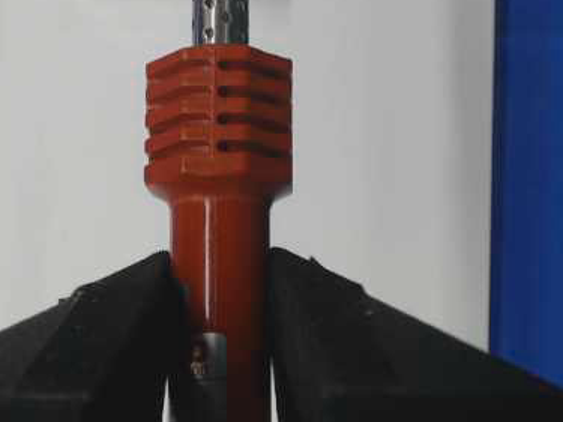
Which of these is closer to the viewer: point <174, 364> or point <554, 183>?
point <174, 364>

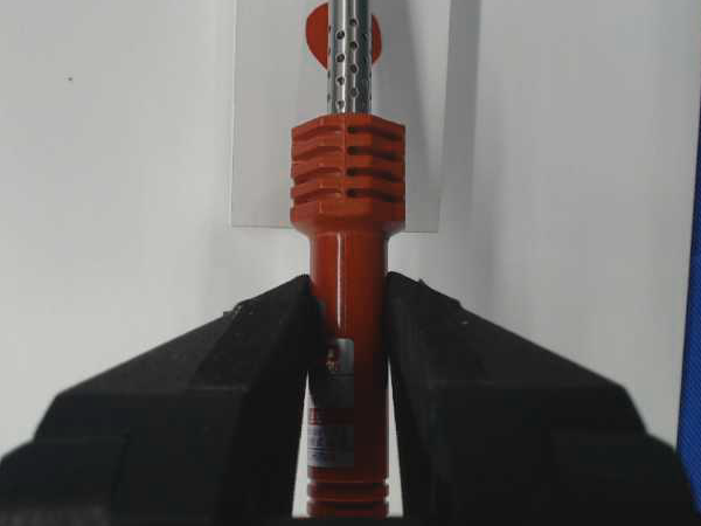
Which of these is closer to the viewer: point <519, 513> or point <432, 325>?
point <519, 513>

